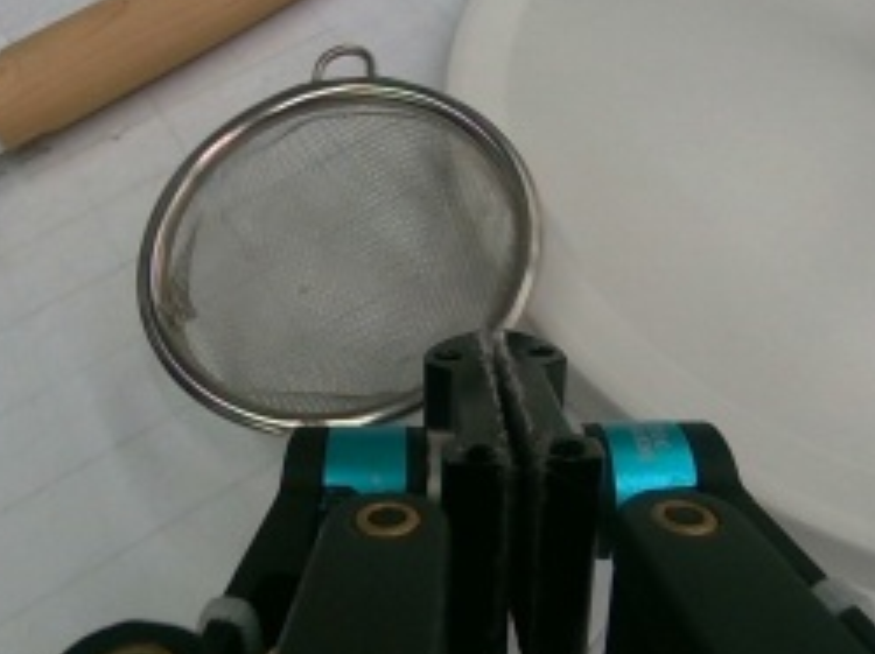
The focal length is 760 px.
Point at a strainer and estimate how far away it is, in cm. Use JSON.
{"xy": [341, 246], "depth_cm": 15.7}
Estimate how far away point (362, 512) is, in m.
0.07
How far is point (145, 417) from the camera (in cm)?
14.3
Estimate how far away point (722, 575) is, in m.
0.06
